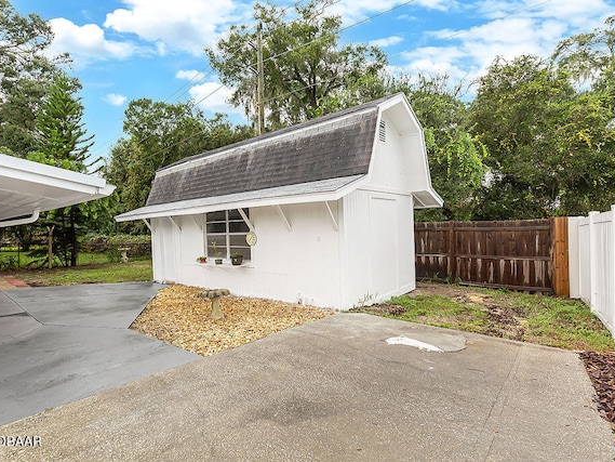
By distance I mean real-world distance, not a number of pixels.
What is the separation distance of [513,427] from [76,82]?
29.0 m

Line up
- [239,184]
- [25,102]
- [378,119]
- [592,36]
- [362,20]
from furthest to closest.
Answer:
[25,102]
[592,36]
[362,20]
[239,184]
[378,119]

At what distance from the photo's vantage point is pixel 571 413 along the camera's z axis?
2814 millimetres

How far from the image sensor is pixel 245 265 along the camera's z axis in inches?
310

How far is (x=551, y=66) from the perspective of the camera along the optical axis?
1221 centimetres

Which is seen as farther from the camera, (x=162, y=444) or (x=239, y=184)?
(x=239, y=184)

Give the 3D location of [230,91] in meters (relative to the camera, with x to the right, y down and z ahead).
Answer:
(-4.86, -8.80, 21.26)

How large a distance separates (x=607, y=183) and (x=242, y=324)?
43.4ft

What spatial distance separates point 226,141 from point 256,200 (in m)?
15.1

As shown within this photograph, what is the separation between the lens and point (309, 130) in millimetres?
7560

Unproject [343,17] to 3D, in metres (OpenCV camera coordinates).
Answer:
(2.06, -12.44, 19.92)

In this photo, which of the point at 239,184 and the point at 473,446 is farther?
the point at 239,184

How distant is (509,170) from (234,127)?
15480 millimetres

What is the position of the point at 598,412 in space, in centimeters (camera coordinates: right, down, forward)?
(233, 146, 281)

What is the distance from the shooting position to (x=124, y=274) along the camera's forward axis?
12819 millimetres

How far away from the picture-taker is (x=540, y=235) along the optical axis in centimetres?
764

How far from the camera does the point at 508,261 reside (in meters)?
8.18

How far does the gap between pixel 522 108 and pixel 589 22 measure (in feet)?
22.1

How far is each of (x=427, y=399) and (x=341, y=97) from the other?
1458cm

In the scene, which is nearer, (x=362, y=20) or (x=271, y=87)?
(x=362, y=20)

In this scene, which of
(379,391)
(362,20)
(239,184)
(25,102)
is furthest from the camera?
(25,102)

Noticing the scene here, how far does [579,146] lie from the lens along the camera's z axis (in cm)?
1117

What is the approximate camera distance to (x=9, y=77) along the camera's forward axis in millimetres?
19718
